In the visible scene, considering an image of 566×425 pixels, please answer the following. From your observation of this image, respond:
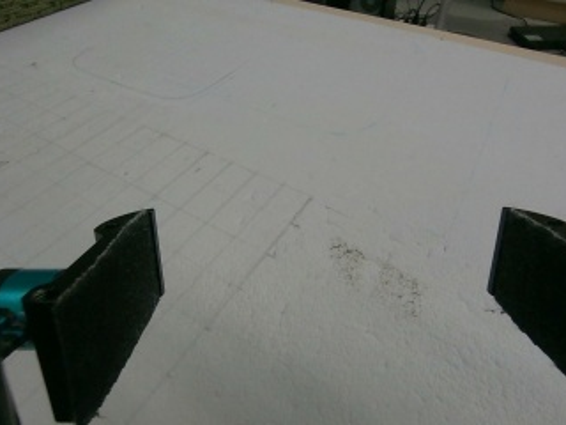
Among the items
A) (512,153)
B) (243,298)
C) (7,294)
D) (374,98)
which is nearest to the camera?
(7,294)

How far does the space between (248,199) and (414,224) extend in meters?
0.093

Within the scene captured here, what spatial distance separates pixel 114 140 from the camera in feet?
0.856

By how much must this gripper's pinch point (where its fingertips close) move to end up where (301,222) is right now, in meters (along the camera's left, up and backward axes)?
(-0.001, 0.001, -0.098)

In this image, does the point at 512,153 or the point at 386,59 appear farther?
the point at 386,59

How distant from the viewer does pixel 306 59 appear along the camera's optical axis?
34.4 cm

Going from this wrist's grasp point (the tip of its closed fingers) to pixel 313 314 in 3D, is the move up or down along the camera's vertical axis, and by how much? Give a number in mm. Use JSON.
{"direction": "down", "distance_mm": 39}

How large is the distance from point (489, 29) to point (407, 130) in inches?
86.58

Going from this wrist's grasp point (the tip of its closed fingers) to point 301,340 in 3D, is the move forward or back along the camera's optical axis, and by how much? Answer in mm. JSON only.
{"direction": "forward", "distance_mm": 51}

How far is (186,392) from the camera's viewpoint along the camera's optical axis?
14.9cm

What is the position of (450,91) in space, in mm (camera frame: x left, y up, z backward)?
(-133, 97, -305)

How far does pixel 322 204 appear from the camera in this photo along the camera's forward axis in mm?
219

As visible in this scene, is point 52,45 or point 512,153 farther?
point 52,45

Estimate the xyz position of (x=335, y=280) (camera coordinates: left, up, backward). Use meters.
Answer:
(-0.025, -0.032, -0.184)

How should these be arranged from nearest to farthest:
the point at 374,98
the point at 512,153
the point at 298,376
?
the point at 298,376 < the point at 512,153 < the point at 374,98

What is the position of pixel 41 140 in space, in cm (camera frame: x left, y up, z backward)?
(16.6, 4.9, -26.3)

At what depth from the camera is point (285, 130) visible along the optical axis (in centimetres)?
26.9

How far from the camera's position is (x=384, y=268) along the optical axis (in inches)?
7.44

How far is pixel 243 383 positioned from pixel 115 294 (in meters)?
0.091

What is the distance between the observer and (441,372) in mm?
154

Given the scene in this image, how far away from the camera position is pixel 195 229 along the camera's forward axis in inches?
8.14

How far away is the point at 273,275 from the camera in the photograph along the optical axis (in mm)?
186

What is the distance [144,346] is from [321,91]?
8.95 inches

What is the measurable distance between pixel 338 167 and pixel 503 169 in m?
0.103

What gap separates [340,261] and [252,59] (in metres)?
0.229

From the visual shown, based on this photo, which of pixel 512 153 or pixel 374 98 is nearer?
pixel 512 153

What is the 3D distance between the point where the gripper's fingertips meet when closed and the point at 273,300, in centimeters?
7.4
